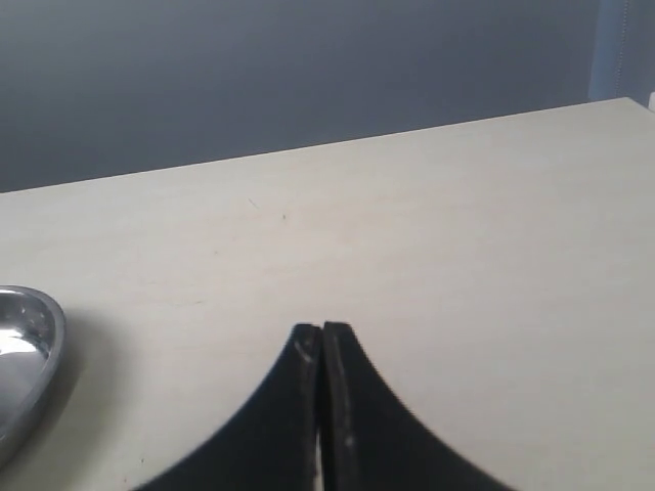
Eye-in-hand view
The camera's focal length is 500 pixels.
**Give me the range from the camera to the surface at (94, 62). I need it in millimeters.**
About 814 mm

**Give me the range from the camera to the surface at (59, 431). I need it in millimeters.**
About 323 mm

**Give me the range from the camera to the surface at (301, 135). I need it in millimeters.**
About 930 mm

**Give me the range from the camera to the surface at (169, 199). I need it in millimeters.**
About 559 mm

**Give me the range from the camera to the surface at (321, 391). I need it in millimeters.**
About 93 mm

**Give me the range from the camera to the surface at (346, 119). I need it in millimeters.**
About 916 mm

